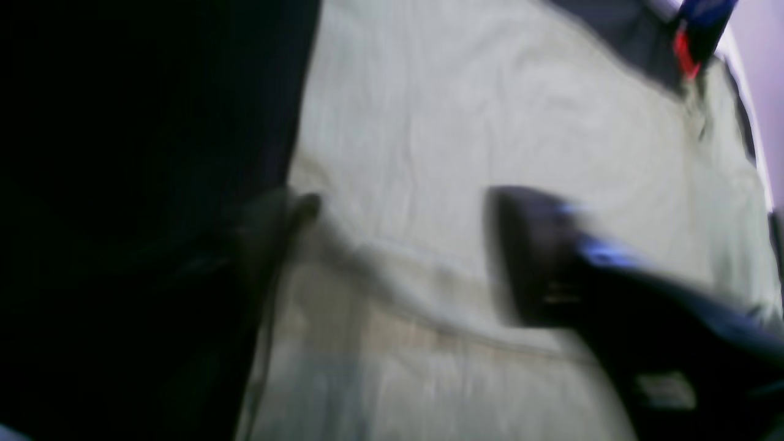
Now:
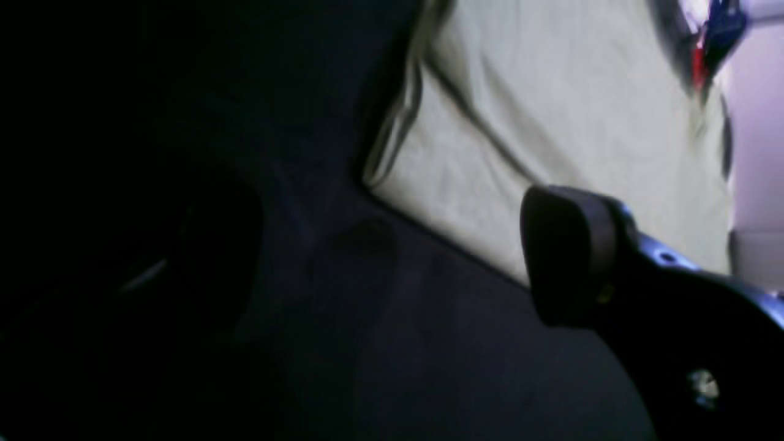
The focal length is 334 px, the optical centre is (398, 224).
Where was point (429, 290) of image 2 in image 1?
out of view
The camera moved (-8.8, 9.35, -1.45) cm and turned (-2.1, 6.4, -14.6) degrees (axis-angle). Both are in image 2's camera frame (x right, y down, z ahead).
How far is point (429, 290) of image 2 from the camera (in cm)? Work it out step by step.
Match in image 1: out of view, so can't triangulate
Depth by eye ≈ 15.4 cm
